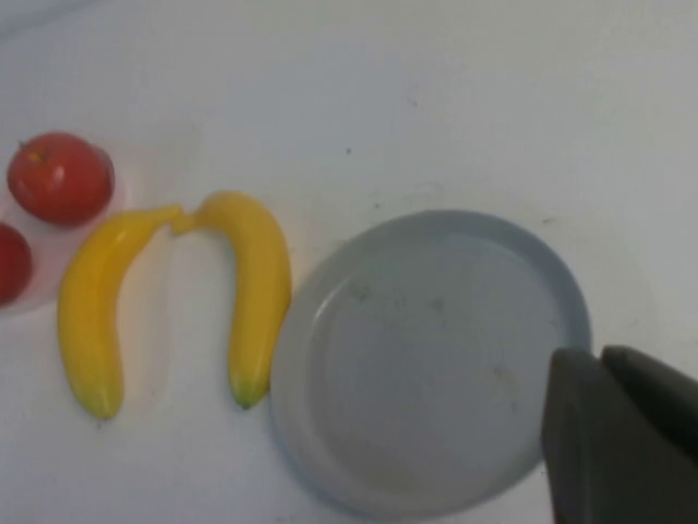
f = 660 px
[request] Estimate the distance between the camera and the grey-blue plate at pixel column 425, row 361. No need to be exact. Write numbers in words.
[reply] Three hundred eighty-five millimetres.
[request] Along the viewing direction, how far away is the spot at column 204, row 36? No need to be exact. Write numbers in words.
[reply] Six hundred seventy-seven millimetres.
[request] How far does the camera sit from the bananas at pixel column 256, row 278? No need to be exact. Write numbers in words.
[reply] Four hundred thirty millimetres.
[request] Check: the spot at column 589, row 68 nearer than 200 millimetres to camera? Write 1 for yes and 0 for no.
[reply] 0
[request] What's the camera's distance to the spot at column 229, row 43? No need to be exact. Write numbers in words.
[reply] Six hundred fifty-two millimetres.
[request] What is the Euclidean distance between the spot at column 229, row 43 and the grey-blue plate at pixel column 425, row 361? No need to be exact. Write numbers in words.
[reply] Four hundred eighteen millimetres.
[request] Figure out whether the spot at column 656, row 186 or the spot at column 366, row 114 is nearer the camera.
[reply] The spot at column 656, row 186.
